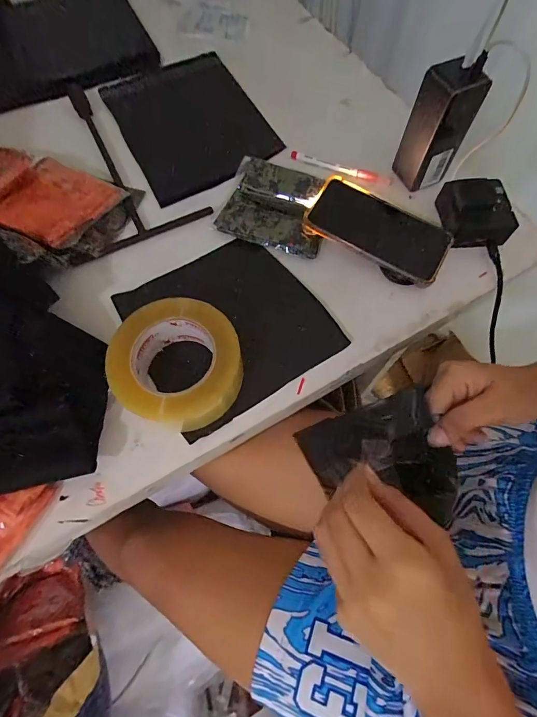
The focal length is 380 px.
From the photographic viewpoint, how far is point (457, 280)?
44.4cm

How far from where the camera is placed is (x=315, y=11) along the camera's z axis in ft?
3.449

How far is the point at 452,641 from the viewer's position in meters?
0.190

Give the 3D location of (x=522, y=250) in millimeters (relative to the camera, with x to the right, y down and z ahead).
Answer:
(338, -143, 502)

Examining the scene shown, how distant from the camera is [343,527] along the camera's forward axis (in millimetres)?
214

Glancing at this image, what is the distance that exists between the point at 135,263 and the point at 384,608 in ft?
1.386

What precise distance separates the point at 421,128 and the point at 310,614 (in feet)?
1.705

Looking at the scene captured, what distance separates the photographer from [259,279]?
0.449 meters

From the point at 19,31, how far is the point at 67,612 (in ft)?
3.230

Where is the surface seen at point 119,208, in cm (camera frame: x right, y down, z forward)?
(-18.8, -19.0, 47.9)

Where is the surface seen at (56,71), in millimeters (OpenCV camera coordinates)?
(-367, -495, 653)

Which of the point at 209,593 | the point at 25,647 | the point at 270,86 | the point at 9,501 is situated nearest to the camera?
the point at 9,501

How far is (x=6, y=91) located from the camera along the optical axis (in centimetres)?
64.8

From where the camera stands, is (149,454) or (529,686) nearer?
(529,686)

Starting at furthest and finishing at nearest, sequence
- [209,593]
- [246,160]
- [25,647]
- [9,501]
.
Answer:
[25,647], [246,160], [209,593], [9,501]

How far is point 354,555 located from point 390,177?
0.474 m

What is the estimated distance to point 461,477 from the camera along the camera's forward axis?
35.0 centimetres

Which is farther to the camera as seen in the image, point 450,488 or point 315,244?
point 315,244

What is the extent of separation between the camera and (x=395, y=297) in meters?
0.443

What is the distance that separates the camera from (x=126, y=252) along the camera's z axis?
1.516 ft

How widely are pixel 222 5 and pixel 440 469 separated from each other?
82.4 centimetres

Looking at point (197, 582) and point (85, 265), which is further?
point (85, 265)

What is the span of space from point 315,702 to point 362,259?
16.88 inches
